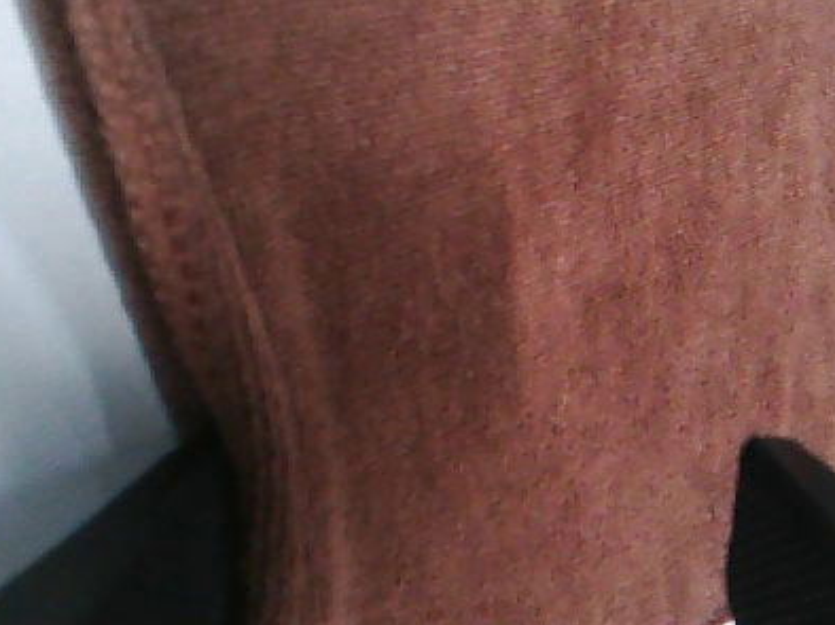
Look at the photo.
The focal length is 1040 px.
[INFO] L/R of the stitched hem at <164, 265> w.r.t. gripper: Left.
